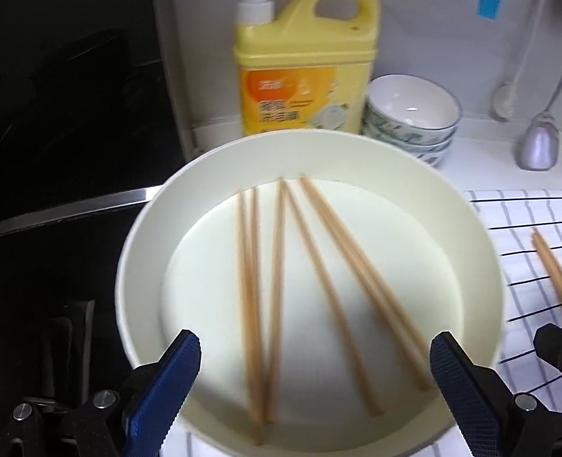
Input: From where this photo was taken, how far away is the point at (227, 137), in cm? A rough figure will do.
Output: 41 centimetres
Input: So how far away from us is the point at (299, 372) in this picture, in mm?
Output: 217 millimetres
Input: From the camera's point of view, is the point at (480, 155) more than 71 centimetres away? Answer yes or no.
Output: No
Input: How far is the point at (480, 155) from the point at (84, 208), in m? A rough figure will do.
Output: 0.57 metres
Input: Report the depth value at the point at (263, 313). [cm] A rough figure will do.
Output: 25 centimetres
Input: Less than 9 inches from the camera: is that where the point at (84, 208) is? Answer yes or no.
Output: No
